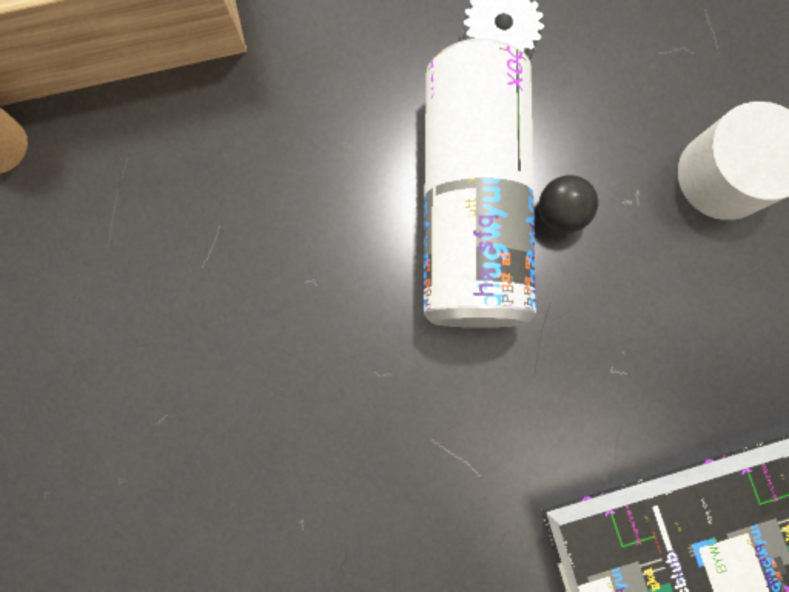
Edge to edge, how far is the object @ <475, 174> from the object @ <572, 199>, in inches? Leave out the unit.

0.3

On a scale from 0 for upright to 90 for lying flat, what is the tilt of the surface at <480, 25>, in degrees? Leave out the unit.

90

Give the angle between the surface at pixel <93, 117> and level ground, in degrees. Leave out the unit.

0

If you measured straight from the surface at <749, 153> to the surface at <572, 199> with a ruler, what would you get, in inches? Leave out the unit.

3.5

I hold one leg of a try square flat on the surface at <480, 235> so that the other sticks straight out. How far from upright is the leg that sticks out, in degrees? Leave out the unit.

8

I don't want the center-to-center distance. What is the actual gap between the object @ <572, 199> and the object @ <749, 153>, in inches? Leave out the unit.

2.1

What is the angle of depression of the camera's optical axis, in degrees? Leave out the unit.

81

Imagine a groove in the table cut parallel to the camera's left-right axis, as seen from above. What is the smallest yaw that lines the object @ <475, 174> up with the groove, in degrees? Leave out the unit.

89

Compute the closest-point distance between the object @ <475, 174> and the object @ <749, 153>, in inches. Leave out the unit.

3.4

